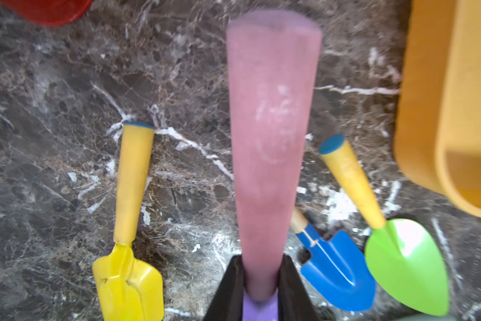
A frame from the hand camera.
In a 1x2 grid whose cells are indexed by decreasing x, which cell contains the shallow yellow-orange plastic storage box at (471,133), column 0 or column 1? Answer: Column 0.
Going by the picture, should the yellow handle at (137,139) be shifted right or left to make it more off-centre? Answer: Left.
